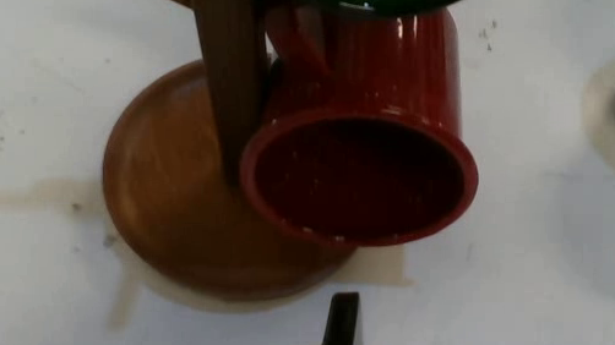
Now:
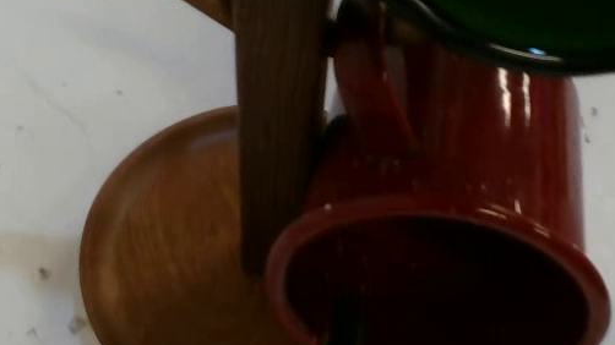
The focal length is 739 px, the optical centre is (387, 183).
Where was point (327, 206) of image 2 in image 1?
[274, 120]
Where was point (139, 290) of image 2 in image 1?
[151, 208]
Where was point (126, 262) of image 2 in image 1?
[138, 188]
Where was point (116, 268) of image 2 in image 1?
[132, 194]
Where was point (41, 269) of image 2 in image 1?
[73, 204]
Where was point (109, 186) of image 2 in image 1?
[114, 134]
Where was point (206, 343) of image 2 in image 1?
[208, 238]
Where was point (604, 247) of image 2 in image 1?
[506, 131]
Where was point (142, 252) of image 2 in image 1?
[149, 180]
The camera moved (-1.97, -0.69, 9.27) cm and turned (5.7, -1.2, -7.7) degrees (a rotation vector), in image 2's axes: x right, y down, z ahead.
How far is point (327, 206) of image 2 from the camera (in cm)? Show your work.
In image 1: (274, 120)
Lens distortion: small
Corrected for the turn = (274, 120) rotated by (-5.7, 1.2, 7.7) degrees = (295, 180)
Shift in x = 295 - 327 = -32 px
Pixels from centre = 295 - 387 = -92 px
Depth = (focal length · move right - pixels from centre · move ahead) / shift = (739 · (-1.97) - (-92) · 9.27) / (-32) = (-1455.83 - (-852.84)) / (-32) = -602.99 / (-32) = 18.8 cm
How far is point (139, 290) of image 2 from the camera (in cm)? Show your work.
In image 1: (151, 208)
Lens distortion: small
Corrected for the turn = (151, 208) rotated by (-5.7, 1.2, 7.7) degrees = (160, 251)
Shift in y = 251 - 290 = -39 px
Pixels from centre = 251 - 183 = 68 px
Depth = (focal length · move down - pixels from centre · move ahead) / shift = (739 · (-0.69) - 68 · 9.27) / (-39) = (-509.91 - 630.36) / (-39) = -1140.27 / (-39) = 29.2 cm
